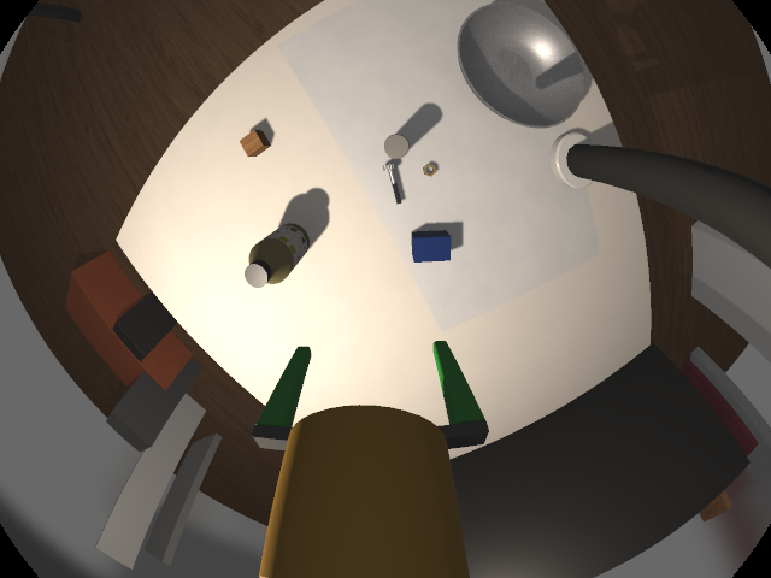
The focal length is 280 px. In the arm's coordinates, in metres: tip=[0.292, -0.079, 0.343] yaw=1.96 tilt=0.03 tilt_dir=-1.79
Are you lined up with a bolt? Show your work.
Bolt: at (393, 181)
Where the gripper would land: (382, 222)
Error right in the image: about 0.017 m
Error up in the image: about 0.061 m
Image right, in the arm's axes = (cos(yaw), sin(yaw)) = (cos(1.96), sin(1.96)) = (-0.379, 0.925)
Image up, in the arm's axes = (-sin(yaw), cos(yaw)) = (-0.925, -0.379)
Move = error right * image right + error up * image up = 0.017 * (-0.379, 0.925) + 0.061 * (-0.925, -0.379) = (-0.063, -0.007) m
Goal = tip + move = (0.292, -0.079) + (-0.063, -0.007) = (0.229, -0.086) m
Distance to move = sqrt((-0.063)^2 + (-0.007)^2) = 0.063 m
Lined up (within 0.02 m)? 0.063 >= 0.02, so no
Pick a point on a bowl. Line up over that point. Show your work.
Bowl: at (521, 65)
Where the gripper would land: (382, 222)
Error right in the image: about 0.212 m
Error up in the image: about 0.247 m
Image right, in the arm's axes = (cos(yaw), sin(yaw)) = (cos(1.96), sin(1.96)) = (-0.379, 0.925)
Image up, in the arm's axes = (-sin(yaw), cos(yaw)) = (-0.925, -0.379)
Move = error right * image right + error up * image up = 0.212 * (-0.379, 0.925) + 0.247 * (-0.925, -0.379) = (-0.309, 0.102) m
Goal = tip + move = (0.292, -0.079) + (-0.309, 0.102) = (-0.017, 0.023) m
Distance to move = sqrt((-0.309)^2 + 0.102^2) = 0.325 m
Lined up to begin with (within 0.02 m)? 0.325 >= 0.02, so no
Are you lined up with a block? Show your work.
Block: at (430, 246)
Where the gripper would land: (382, 222)
Error right in the image: about 0.064 m
Error up in the image: about -0.027 m
Image right, in the arm's axes = (cos(yaw), sin(yaw)) = (cos(1.96), sin(1.96)) = (-0.379, 0.925)
Image up, in the arm's axes = (-sin(yaw), cos(yaw)) = (-0.925, -0.379)
Move = error right * image right + error up * image up = 0.064 * (-0.379, 0.925) + (-0.027) * (-0.925, -0.379) = (0.001, 0.069) m
Goal = tip + move = (0.292, -0.079) + (0.001, 0.069) = (0.293, -0.010) m
Distance to move = sqrt(0.001^2 + 0.069^2) = 0.069 m
Lined up (within 0.02 m)? 0.069 >= 0.02, so no
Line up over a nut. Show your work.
Nut: at (433, 172)
Where the gripper would land: (382, 222)
Error right in the image: about 0.073 m
Error up in the image: about 0.072 m
Image right, in the arm's axes = (cos(yaw), sin(yaw)) = (cos(1.96), sin(1.96)) = (-0.379, 0.925)
Image up, in the arm's axes = (-sin(yaw), cos(yaw)) = (-0.925, -0.379)
Move = error right * image right + error up * image up = 0.073 * (-0.379, 0.925) + 0.072 * (-0.925, -0.379) = (-0.094, 0.040) m
Goal = tip + move = (0.292, -0.079) + (-0.094, 0.040) = (0.198, -0.039) m
Distance to move = sqrt((-0.094)^2 + 0.040^2) = 0.102 m
Lined up to begin with (within 0.02 m)? 0.102 >= 0.02, so no
